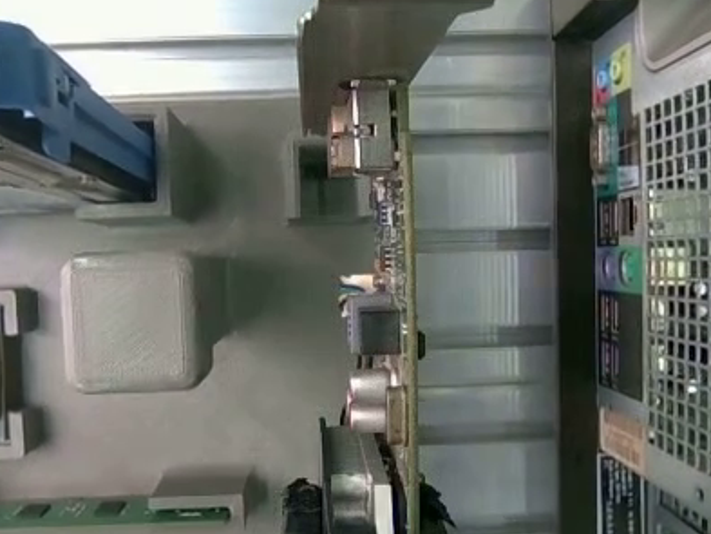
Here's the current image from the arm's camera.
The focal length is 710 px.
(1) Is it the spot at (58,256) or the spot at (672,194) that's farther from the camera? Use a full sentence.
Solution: Seen from the camera, of the spot at (58,256) and the spot at (672,194) the further one is the spot at (58,256).
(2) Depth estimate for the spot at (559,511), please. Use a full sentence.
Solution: The spot at (559,511) has a depth from the camera of 0.283 m.
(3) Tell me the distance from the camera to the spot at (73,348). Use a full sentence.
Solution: The estimated depth of the spot at (73,348) from the camera is 0.142 m.
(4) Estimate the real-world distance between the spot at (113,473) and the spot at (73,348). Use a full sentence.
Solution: The distance separating the spot at (113,473) and the spot at (73,348) is roughly 0.159 m.
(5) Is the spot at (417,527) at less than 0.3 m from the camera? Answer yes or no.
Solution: yes
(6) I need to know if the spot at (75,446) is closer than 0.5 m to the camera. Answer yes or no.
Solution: yes
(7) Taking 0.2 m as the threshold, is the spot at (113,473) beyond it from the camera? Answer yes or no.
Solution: yes
